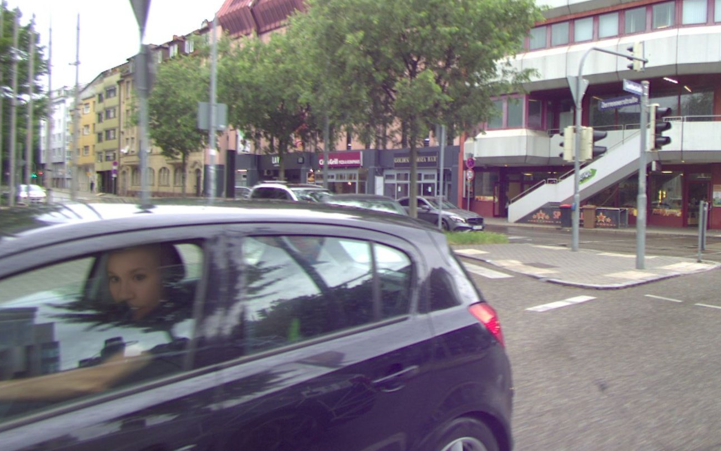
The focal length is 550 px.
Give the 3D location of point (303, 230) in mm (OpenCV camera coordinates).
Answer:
(-202, 16, 2028)

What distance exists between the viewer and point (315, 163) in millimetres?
43857

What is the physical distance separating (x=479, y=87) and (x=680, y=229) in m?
14.4

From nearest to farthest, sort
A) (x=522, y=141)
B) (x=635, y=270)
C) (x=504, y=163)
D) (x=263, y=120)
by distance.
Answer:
1. (x=635, y=270)
2. (x=263, y=120)
3. (x=522, y=141)
4. (x=504, y=163)

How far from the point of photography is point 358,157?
130 feet

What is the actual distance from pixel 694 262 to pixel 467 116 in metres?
7.67

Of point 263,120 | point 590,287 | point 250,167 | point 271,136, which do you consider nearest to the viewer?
point 590,287

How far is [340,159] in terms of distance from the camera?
4134 centimetres

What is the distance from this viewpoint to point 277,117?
69.1ft

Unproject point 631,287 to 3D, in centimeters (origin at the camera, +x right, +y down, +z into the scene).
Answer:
(434, 96, 851)

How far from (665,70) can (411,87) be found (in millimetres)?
15603

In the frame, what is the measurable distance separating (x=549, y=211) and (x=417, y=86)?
15648 mm

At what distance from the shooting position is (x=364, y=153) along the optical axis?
3945 centimetres

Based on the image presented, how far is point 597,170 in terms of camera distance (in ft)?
82.8

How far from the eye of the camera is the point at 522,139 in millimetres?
27882

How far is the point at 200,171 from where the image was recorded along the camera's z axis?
54.0 meters

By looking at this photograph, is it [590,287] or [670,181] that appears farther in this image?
[670,181]

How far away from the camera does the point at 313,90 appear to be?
68.3 feet

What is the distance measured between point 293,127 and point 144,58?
15.8m

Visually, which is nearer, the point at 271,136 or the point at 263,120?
the point at 263,120

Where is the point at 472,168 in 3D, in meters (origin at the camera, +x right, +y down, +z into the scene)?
(7.06, -3.46, 33.93)

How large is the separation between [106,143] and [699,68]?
69982 millimetres

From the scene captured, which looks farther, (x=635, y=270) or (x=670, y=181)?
(x=670, y=181)
